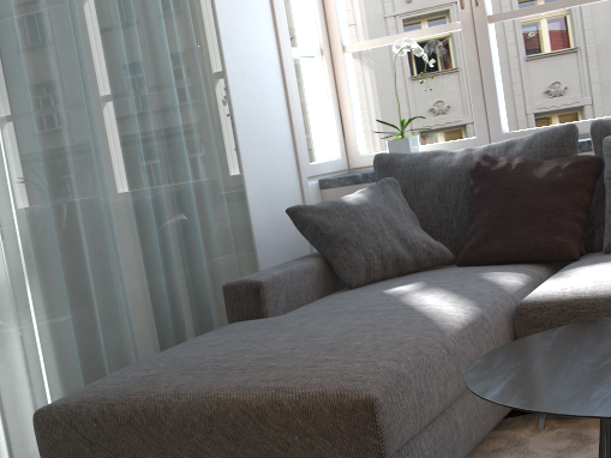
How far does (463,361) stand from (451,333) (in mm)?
79

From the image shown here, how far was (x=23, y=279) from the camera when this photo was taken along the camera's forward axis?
2.99m

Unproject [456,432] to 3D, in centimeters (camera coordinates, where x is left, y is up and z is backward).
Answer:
(-38, -51, -262)

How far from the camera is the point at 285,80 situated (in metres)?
4.48

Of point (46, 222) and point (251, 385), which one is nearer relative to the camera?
point (251, 385)

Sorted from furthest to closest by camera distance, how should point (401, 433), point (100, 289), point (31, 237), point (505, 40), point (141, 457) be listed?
1. point (505, 40)
2. point (100, 289)
3. point (31, 237)
4. point (141, 457)
5. point (401, 433)

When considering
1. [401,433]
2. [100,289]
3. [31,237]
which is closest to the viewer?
[401,433]

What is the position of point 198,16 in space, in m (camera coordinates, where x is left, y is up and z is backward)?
(0.39, 0.78, -3.95)

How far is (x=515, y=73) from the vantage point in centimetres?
6137

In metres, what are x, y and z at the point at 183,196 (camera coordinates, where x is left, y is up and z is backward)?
(0.43, 0.11, -3.73)

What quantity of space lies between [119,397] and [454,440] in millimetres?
834

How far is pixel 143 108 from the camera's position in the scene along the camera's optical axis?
3583 millimetres

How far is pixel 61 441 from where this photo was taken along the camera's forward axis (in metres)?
2.63

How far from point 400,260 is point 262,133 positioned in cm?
86

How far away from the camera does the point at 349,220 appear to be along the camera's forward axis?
151 inches

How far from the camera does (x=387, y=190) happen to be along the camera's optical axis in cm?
404

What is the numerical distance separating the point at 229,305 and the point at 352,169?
1626 millimetres

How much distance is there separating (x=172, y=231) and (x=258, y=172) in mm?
670

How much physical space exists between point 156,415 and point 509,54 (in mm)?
61067

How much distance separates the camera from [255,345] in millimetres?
2850

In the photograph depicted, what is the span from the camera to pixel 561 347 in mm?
2088

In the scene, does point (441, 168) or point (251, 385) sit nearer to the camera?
point (251, 385)

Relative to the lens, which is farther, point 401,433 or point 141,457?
point 141,457
